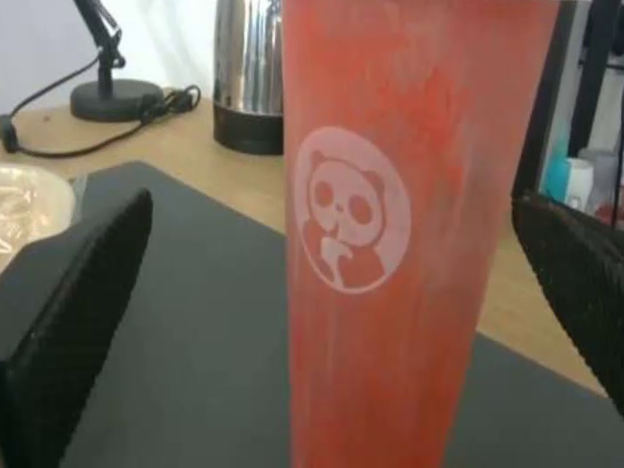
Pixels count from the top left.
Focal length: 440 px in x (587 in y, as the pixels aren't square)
Find the red drink cup and give the pixel. Answer: (392, 222)
What's the distance to pixel (444, 164) from the camera position? No need to be exact. Say it as you would aloud. Answer: ten centimetres
